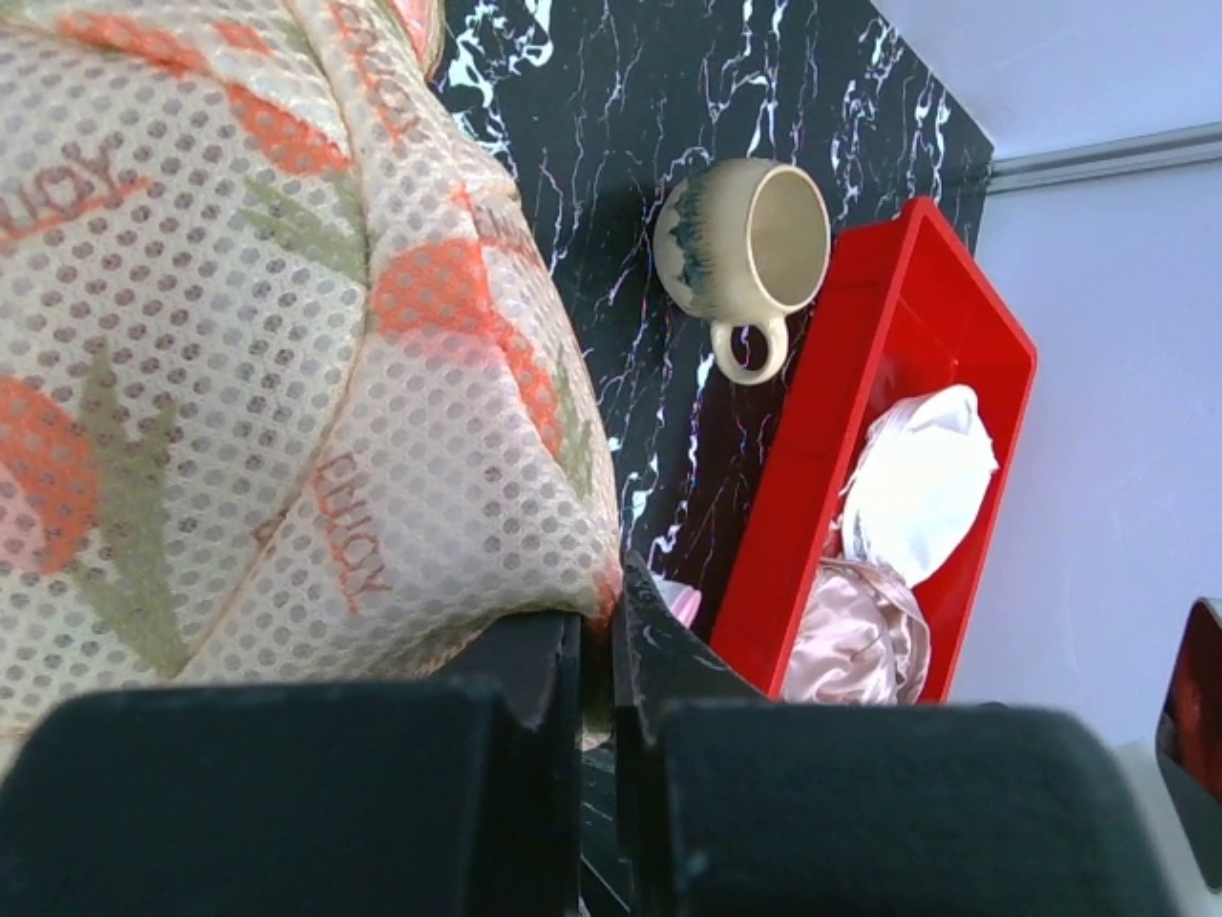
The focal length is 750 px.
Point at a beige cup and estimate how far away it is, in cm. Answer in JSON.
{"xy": [745, 228], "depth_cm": 41.6}
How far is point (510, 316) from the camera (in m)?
0.111
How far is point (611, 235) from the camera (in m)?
0.468
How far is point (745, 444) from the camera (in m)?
0.579
